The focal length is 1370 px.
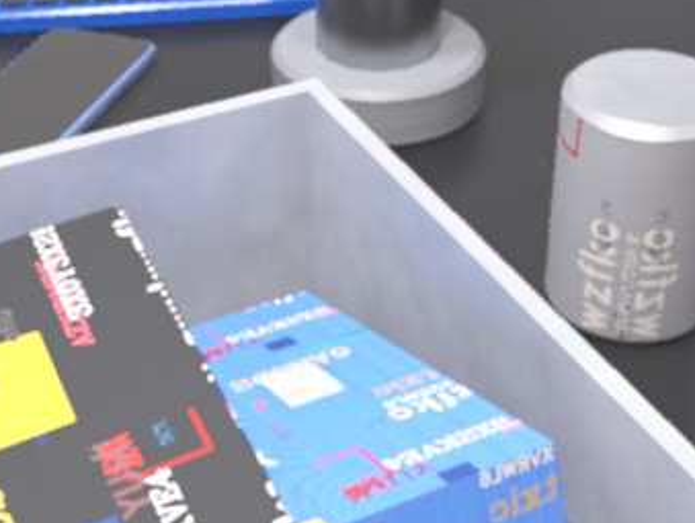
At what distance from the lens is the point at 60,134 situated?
0.73 m

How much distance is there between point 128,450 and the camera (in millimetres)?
364

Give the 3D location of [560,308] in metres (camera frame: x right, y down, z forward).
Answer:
(0.095, 0.021, 0.610)

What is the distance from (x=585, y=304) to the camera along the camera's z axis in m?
0.59

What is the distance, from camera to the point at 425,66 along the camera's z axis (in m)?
0.73

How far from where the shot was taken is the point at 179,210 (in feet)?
1.79

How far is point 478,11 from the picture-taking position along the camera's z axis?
0.87 meters

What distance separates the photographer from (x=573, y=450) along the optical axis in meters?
0.43

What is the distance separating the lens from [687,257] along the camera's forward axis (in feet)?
1.88

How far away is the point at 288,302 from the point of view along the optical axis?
0.52 m

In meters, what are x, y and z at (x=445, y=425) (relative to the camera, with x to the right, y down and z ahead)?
(0.028, 0.047, 0.396)
